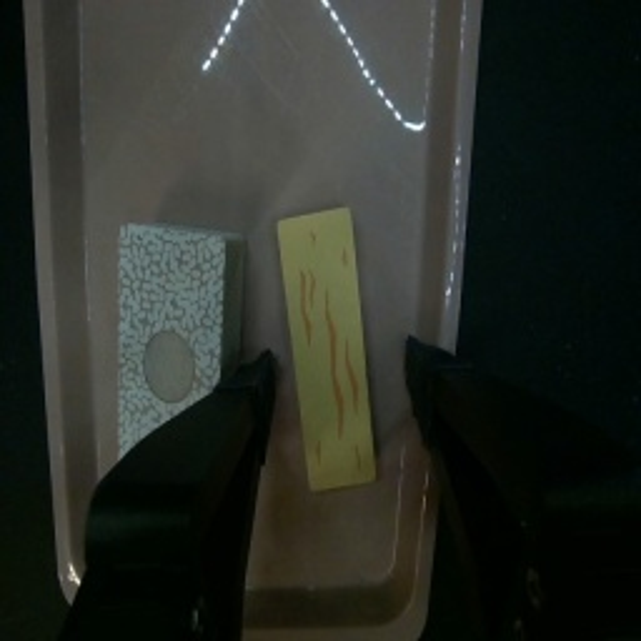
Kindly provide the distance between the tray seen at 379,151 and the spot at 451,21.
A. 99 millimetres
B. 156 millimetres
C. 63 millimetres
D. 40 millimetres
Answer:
D. 40 millimetres
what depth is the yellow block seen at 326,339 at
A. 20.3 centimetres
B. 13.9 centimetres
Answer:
B. 13.9 centimetres
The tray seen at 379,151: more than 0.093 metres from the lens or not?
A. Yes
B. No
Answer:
A. Yes
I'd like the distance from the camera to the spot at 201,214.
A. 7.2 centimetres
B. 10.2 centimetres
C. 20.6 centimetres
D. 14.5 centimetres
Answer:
D. 14.5 centimetres
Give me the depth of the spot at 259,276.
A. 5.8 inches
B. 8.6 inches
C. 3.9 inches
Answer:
A. 5.8 inches
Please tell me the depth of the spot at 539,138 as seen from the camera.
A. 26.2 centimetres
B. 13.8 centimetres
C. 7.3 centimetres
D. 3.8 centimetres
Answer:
B. 13.8 centimetres
